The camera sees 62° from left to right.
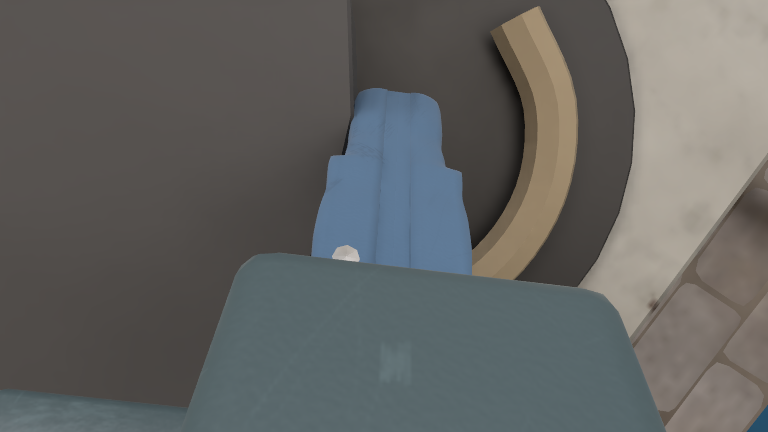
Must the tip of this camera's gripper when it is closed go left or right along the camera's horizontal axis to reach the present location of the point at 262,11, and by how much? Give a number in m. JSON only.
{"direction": "left", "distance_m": 0.030}

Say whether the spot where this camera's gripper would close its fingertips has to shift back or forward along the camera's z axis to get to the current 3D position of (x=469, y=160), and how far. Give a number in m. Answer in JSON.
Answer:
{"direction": "forward", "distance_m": 0.108}

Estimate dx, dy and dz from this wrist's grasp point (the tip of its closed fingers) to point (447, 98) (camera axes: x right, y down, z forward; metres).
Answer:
(0.024, -0.025, 0.104)

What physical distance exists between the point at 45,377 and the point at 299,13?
10.7 centimetres

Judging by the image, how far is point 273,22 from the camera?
0.473 feet

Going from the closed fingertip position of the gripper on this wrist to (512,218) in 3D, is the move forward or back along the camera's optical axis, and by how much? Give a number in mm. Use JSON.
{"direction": "forward", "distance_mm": 93}

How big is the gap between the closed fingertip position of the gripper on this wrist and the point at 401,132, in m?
0.025

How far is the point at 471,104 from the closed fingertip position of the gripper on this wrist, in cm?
11.3

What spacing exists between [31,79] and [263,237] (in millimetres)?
63

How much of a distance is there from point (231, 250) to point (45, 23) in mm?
66

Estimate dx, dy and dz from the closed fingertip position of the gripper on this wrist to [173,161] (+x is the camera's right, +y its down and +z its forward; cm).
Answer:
(-5.2, 1.2, -1.9)

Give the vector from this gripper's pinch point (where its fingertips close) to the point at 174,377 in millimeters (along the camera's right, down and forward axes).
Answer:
(-54, 64, -11)

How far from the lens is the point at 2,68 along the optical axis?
14.4 cm

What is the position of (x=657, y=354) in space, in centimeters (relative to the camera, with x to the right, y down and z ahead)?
(51.1, 25.9, 118.7)

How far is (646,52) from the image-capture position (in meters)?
0.276

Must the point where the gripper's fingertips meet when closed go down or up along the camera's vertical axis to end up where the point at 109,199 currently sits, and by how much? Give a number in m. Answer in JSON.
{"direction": "down", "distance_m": 0.021}

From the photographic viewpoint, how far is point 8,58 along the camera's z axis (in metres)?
0.144

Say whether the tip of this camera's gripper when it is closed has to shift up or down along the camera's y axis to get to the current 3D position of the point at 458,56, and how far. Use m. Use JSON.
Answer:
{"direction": "up", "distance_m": 0.042}

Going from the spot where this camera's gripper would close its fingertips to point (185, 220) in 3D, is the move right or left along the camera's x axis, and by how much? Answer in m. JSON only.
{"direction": "left", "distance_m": 0.050}

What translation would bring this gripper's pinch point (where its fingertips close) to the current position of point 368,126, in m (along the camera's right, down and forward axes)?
(-0.006, 0.005, -0.024)
